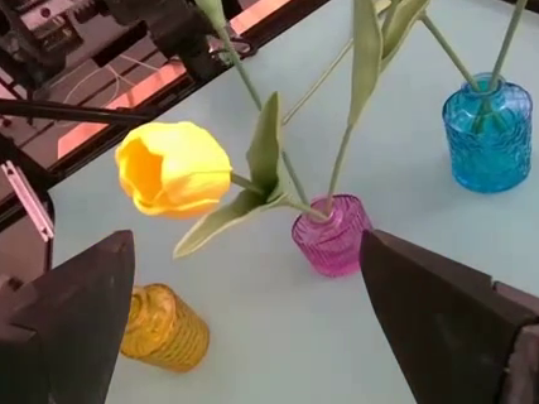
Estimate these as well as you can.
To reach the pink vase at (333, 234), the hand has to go right.
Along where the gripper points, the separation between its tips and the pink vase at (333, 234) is twenty-two centimetres.
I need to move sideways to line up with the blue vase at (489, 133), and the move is twenty-one centimetres right.
